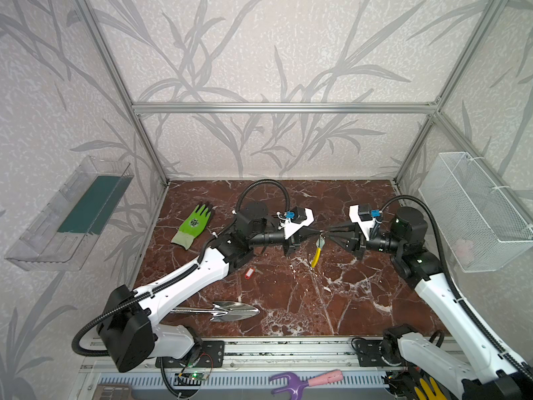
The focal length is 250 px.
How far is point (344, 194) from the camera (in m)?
1.184
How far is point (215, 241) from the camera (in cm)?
56.4
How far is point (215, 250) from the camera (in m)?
0.546
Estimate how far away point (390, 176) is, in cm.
127.9
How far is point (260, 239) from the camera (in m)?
0.605
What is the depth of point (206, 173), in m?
1.253
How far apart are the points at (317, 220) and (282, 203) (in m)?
0.180
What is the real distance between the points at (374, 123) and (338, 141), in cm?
16.3
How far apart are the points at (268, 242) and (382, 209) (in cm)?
28.1
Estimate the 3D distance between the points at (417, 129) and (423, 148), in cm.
9.3
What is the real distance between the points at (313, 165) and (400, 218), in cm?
71.2
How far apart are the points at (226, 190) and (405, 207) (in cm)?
82.4
